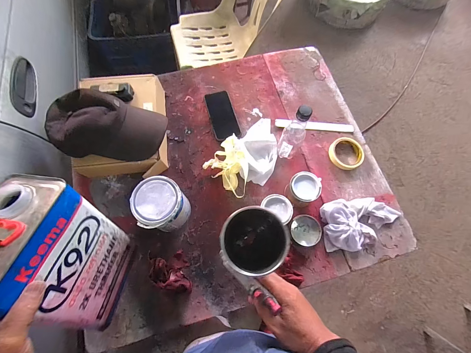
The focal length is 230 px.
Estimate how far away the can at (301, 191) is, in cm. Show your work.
Endpoints: (285, 189), (321, 189)
Real size ≈ 9.3 cm
Size in pixels = 321 − 285 = 36 px
Depth = focal length × real size / size in pixels = 230 × 9.3 / 36 = 59.4 cm
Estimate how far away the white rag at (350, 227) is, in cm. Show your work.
Endpoints: (321, 219), (401, 214)
Real size ≈ 20.3 cm
Size in pixels = √((401 − 321)² + (219 − 214)²) = 80 px
Depth = focal length × real size / size in pixels = 230 × 20.3 / 80 = 58.4 cm
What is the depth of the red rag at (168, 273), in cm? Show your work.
Endpoints: (149, 263), (189, 263)
Real size ≈ 9.2 cm
Size in pixels = 189 − 149 = 40 px
Depth = focal length × real size / size in pixels = 230 × 9.2 / 40 = 52.9 cm
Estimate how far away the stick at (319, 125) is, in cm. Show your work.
Endpoints: (274, 122), (354, 129)
Real size ≈ 23.7 cm
Size in pixels = √((354 − 274)² + (129 − 122)²) = 80 px
Depth = focal length × real size / size in pixels = 230 × 23.7 / 80 = 68.1 cm
